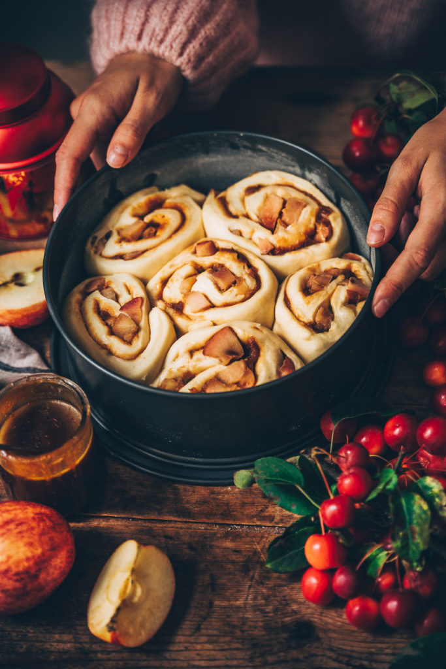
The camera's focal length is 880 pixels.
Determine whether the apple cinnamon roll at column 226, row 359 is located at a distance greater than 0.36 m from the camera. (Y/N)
Y.
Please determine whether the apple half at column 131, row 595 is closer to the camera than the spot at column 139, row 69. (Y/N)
Y.
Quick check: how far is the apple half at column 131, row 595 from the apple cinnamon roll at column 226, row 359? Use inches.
6.4 in.
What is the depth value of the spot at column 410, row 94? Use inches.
28.2 in.
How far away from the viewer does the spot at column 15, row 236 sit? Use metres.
0.702 m.
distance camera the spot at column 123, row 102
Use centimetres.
68.4 cm.
